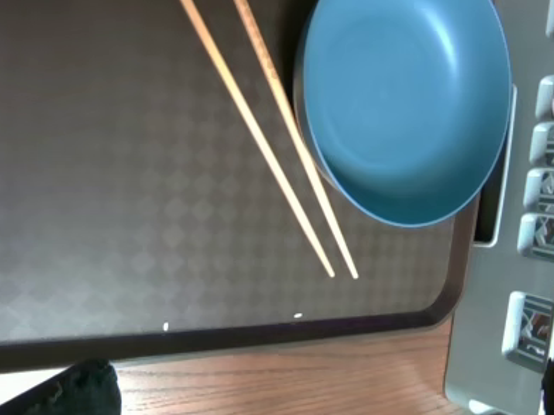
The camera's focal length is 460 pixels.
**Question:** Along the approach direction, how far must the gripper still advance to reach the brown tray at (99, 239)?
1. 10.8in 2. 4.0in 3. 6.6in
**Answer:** 3. 6.6in

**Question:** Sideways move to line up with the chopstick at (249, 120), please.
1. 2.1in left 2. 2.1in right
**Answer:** 1. 2.1in left

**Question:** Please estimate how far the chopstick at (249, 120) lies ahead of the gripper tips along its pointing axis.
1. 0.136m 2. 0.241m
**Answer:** 2. 0.241m

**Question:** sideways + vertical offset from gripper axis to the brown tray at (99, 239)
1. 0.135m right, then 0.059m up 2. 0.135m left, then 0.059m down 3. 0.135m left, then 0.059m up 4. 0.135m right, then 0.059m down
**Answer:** 2. 0.135m left, then 0.059m down

